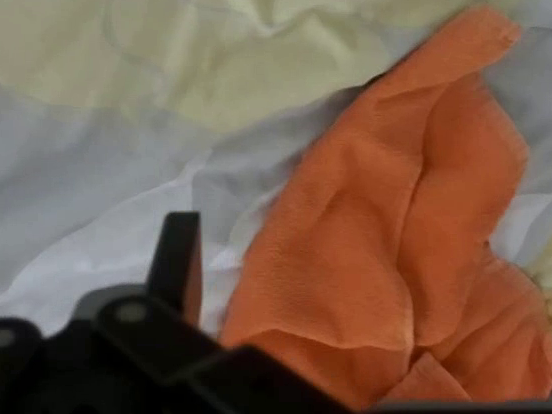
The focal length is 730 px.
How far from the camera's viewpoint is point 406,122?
48.3cm

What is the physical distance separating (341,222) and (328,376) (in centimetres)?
12.0

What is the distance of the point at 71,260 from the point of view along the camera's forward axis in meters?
0.445

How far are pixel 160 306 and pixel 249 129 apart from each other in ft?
1.118

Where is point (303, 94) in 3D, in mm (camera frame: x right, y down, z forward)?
(17, -70, 449)

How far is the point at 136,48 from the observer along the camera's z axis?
401 mm

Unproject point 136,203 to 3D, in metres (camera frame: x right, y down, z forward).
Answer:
(-0.085, -0.002, 0.446)

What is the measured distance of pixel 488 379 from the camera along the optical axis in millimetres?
632

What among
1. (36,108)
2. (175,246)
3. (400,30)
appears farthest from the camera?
(400,30)

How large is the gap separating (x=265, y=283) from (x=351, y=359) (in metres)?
0.108

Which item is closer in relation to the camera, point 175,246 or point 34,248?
point 175,246

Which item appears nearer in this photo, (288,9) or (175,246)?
(175,246)

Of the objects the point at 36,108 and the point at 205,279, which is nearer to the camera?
the point at 36,108

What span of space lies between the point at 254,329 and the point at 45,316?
0.452 feet

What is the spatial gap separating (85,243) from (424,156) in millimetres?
234

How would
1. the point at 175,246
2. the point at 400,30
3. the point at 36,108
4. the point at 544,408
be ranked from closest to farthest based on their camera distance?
the point at 544,408 < the point at 175,246 < the point at 36,108 < the point at 400,30

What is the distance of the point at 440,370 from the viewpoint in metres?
0.595

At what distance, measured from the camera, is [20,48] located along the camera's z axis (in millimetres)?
378

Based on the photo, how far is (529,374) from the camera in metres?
0.651

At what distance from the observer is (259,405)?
0.089 meters

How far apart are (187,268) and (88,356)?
0.026 m

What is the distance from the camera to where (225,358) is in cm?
9.7

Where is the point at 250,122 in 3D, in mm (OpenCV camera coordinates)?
(-16, -52, 448)
